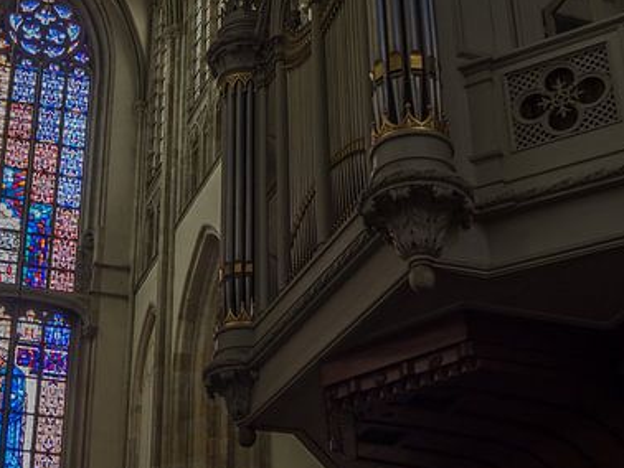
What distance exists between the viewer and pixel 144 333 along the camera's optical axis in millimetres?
19437

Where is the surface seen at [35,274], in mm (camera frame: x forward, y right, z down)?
(20407, -4334, 635)

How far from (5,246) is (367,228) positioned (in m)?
14.0

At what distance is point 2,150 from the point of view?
21.3 m

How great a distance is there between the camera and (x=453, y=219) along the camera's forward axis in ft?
23.2

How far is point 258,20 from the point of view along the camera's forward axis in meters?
10.7

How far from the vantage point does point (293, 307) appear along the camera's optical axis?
857 centimetres

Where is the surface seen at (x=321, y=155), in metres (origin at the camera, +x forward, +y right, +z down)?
(8.77, 0.06, -0.52)

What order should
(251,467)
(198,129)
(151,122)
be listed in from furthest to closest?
(151,122)
(198,129)
(251,467)

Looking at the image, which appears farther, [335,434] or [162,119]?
[162,119]

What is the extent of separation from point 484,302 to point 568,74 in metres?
1.36

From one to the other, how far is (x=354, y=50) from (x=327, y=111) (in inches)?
21.1

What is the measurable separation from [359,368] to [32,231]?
1368cm

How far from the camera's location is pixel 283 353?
29.1 feet

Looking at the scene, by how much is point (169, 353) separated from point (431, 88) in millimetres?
10487

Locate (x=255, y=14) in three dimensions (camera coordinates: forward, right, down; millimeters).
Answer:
(10803, -470, -1816)

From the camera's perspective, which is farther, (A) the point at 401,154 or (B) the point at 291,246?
(B) the point at 291,246

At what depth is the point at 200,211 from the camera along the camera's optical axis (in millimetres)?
17084

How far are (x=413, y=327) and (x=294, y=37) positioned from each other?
10.5 feet

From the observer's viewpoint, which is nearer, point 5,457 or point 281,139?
point 281,139

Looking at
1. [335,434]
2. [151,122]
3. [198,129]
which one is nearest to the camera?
[335,434]

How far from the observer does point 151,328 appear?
1918 cm

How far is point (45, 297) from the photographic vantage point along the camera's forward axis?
20.1m
